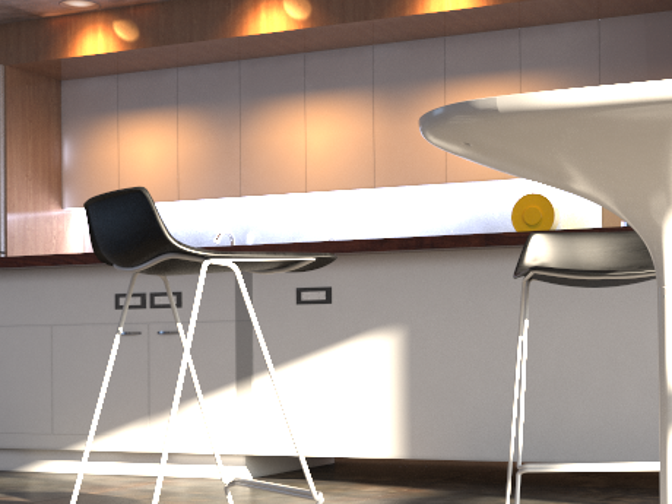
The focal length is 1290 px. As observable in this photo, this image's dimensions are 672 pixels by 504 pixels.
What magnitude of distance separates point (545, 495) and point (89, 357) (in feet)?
7.19

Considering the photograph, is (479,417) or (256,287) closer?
(479,417)

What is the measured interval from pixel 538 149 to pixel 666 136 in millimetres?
226

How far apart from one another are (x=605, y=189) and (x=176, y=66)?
6.81 meters

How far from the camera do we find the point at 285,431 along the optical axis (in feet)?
17.2

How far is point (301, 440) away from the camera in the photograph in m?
5.21

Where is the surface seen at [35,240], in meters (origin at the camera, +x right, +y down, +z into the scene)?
(-2.03, -0.07, 8.98)

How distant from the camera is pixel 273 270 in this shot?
2573 mm

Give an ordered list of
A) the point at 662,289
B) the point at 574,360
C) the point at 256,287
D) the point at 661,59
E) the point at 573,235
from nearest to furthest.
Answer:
the point at 662,289, the point at 573,235, the point at 574,360, the point at 256,287, the point at 661,59

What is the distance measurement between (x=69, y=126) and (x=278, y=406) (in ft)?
14.9

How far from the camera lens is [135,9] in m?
8.36

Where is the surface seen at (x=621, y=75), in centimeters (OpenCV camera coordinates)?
(164, -102, 741)

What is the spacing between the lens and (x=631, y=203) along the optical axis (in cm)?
229

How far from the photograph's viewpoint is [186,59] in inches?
339

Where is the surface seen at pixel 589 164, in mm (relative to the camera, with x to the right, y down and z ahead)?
(433, -150, 2197)

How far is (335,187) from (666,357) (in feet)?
19.6

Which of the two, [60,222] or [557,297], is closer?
[557,297]

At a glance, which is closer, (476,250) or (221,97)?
(476,250)

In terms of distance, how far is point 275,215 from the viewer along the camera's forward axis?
8.70 m

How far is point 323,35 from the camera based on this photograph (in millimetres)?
7955

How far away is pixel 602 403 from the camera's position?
183 inches

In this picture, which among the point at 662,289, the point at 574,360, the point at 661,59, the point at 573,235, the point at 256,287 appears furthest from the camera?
the point at 661,59

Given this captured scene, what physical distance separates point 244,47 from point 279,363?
3474 millimetres
